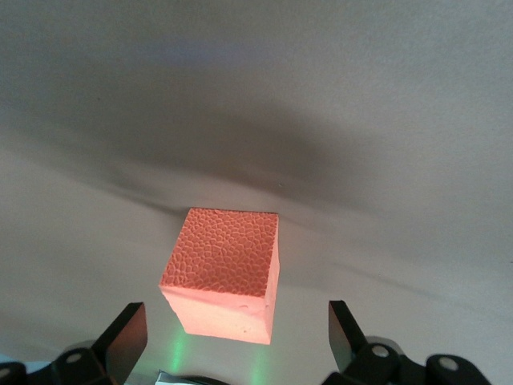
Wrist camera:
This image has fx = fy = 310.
1. Fingertips: closer than 4 cm to the orange block?
yes
